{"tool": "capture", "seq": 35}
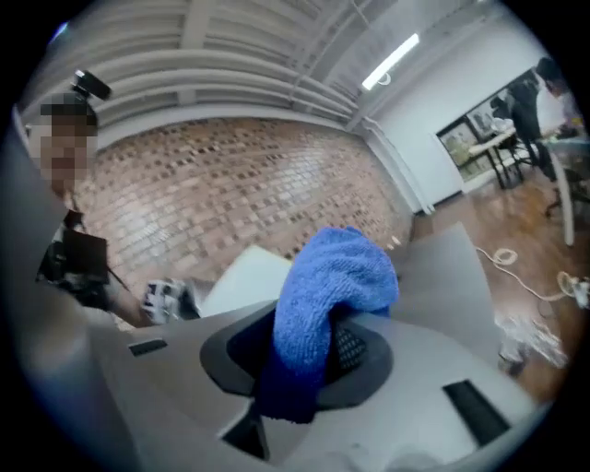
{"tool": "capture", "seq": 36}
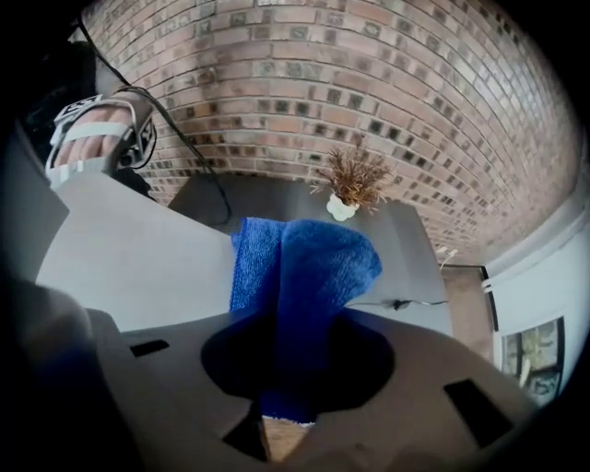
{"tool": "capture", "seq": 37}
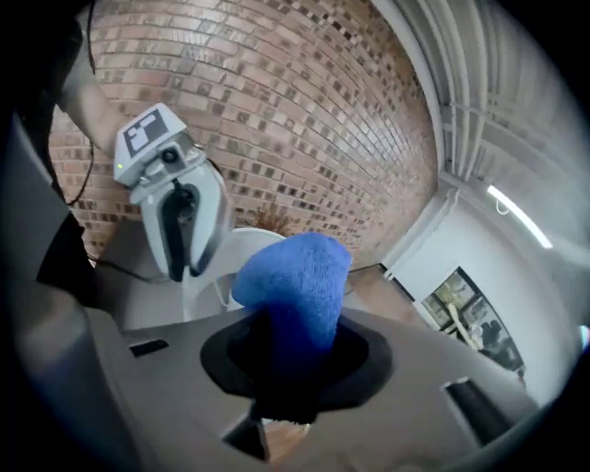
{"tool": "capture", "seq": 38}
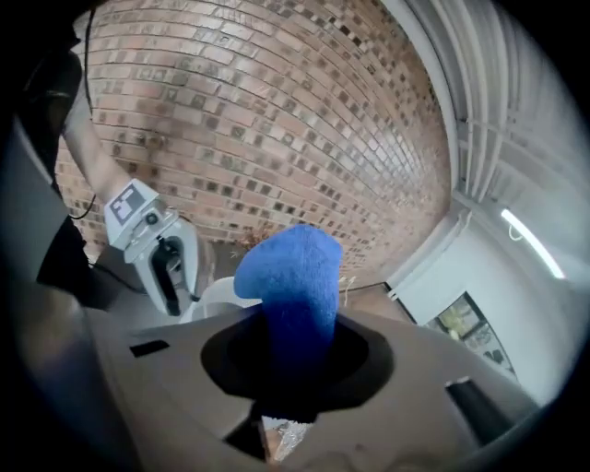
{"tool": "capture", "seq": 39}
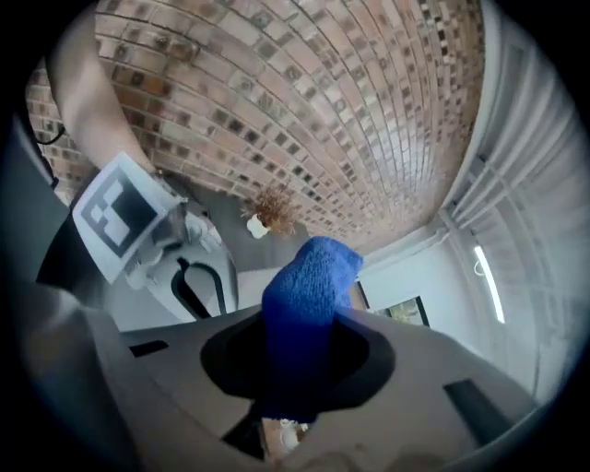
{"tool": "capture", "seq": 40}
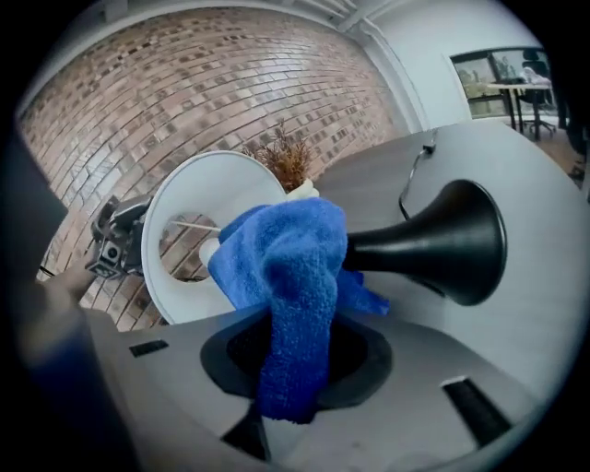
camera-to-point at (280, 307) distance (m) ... 0.083
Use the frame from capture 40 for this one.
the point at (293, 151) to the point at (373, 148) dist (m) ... 0.448
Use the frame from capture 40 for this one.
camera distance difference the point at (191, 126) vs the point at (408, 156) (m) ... 0.053
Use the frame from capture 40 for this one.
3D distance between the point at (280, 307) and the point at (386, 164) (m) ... 0.479
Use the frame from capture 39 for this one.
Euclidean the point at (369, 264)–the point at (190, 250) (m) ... 3.808
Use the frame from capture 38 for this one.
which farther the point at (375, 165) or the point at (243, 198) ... point at (375, 165)
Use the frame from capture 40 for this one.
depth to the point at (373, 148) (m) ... 0.530
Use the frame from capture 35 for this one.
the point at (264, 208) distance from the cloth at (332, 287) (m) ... 0.861
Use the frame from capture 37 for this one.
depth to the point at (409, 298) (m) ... 2.541
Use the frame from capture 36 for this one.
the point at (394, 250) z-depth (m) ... 0.464
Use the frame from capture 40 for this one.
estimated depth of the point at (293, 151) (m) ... 0.338
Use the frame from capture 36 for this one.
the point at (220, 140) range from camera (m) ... 0.472
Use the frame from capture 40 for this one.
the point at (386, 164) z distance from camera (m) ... 0.358
